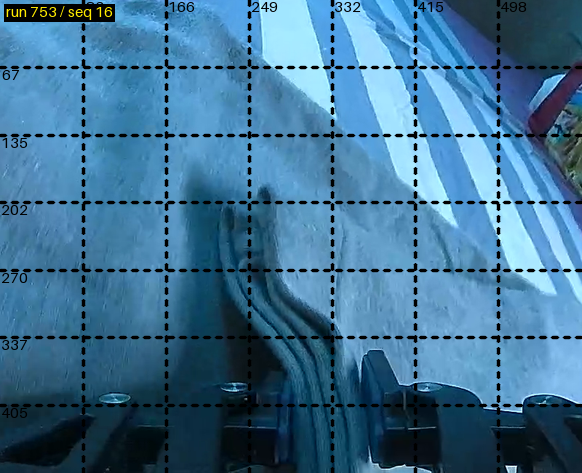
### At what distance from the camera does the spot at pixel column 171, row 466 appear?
3.0 inches

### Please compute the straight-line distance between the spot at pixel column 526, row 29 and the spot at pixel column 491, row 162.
60.8 inches

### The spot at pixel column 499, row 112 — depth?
29.6 inches

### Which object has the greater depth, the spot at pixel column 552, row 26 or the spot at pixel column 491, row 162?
the spot at pixel column 552, row 26

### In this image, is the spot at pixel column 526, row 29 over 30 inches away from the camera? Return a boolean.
true

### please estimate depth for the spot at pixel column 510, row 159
23.6 inches

